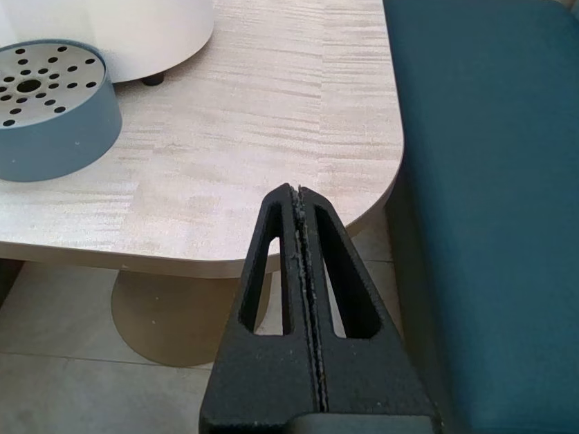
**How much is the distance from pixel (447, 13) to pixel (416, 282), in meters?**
Roughly 0.79 m in a straight line.

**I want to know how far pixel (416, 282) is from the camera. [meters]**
The depth is 0.76 m.

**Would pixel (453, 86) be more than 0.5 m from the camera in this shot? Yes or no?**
yes

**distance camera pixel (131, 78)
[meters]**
Pixel (131, 78) sits about 0.39 m away.

